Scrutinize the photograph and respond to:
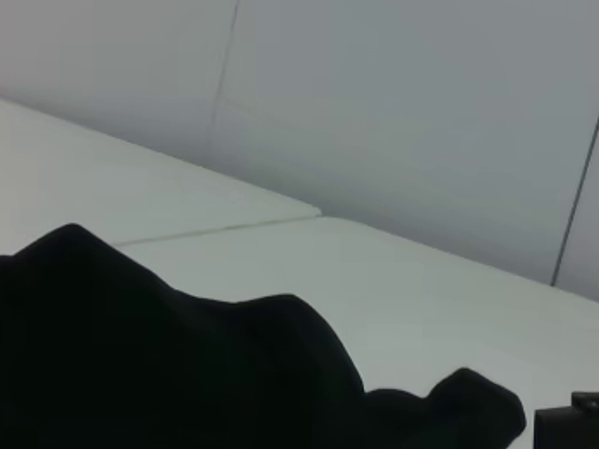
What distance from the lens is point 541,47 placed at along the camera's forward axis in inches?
35.53

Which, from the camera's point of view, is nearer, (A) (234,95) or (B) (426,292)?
(B) (426,292)

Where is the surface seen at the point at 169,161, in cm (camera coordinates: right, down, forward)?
(-13.1, -6.3, 104.2)

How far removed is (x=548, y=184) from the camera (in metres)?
0.911

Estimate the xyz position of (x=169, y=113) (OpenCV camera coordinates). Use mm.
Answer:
(-136, -116, 1084)

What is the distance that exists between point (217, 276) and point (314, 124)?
352mm

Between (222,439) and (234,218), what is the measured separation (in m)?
0.444

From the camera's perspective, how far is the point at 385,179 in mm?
980

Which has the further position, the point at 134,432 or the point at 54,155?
the point at 54,155

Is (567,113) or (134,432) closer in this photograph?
(134,432)

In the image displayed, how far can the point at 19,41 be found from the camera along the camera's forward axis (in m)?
1.153

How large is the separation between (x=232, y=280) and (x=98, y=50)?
20.06 inches

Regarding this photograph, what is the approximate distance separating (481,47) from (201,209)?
0.940 ft

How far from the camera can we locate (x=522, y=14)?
90.6 cm

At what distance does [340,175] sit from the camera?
1001mm

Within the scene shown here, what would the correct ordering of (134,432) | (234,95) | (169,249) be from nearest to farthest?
1. (134,432)
2. (169,249)
3. (234,95)

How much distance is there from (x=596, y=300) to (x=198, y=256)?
1.193ft

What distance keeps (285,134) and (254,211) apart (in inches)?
5.54

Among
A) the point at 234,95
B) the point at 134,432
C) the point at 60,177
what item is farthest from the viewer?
the point at 234,95

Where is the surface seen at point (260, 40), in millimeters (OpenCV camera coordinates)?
(-39, -183, 1027)

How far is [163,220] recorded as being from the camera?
80.3 cm

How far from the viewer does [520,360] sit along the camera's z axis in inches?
26.15

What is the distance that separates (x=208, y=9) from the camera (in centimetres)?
104.9
